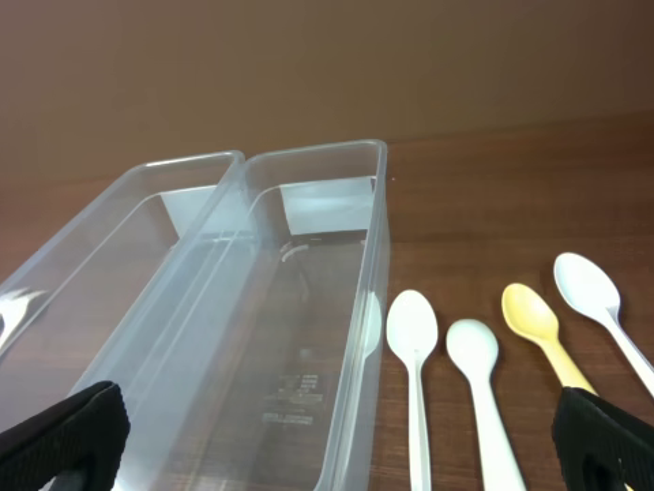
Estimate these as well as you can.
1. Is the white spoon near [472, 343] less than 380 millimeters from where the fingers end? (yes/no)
Yes.
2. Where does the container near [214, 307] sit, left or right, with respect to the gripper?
left
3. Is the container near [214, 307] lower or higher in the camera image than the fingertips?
Higher.
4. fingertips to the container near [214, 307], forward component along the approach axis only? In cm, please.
24.3
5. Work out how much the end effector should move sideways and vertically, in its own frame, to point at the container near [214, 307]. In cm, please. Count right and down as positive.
-10.7, 13.2
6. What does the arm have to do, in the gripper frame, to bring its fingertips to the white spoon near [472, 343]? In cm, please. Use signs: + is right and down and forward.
9.2, 12.2, 18.3
